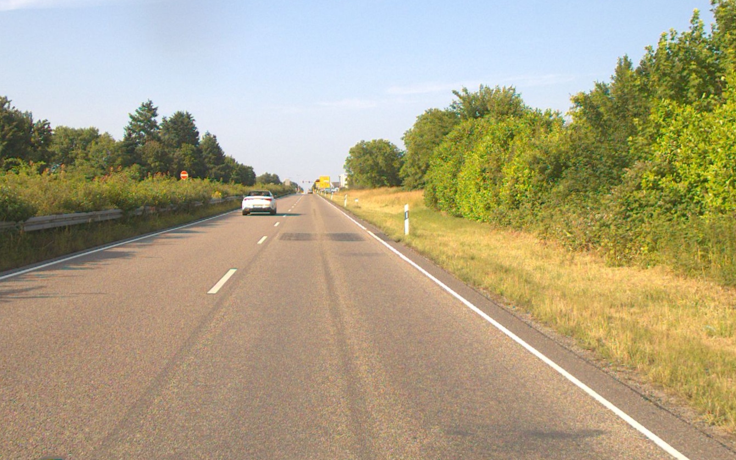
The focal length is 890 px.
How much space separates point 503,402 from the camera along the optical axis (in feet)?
21.6

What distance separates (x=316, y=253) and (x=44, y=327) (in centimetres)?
1212

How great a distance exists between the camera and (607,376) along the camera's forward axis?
301 inches

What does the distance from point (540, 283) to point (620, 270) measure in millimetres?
4501

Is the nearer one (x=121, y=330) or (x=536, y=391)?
(x=536, y=391)

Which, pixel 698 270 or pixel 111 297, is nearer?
pixel 111 297

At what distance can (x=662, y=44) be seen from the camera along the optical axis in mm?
21789

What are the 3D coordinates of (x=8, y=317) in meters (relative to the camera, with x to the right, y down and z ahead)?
(-4.24, 0.99, 10.36)

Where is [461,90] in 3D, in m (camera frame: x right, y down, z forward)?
(5.65, -8.05, 53.52)

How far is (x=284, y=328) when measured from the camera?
9.89 meters

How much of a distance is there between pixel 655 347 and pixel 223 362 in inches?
176

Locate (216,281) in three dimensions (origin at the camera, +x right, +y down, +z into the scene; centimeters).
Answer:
(-250, 81, 1461)

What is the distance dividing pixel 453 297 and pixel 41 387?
7194 millimetres

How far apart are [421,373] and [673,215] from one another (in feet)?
47.3

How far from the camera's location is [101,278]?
14.8 metres

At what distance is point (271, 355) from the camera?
27.4ft

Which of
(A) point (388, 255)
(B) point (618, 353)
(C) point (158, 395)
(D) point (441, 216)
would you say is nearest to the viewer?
(C) point (158, 395)

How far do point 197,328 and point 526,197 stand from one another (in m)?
23.5

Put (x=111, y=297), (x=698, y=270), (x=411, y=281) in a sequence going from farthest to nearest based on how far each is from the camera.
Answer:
(x=698, y=270) > (x=411, y=281) > (x=111, y=297)

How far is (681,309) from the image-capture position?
11.6m

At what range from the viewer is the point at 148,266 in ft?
55.9

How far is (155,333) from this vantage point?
9313mm

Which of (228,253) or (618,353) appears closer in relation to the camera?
(618,353)
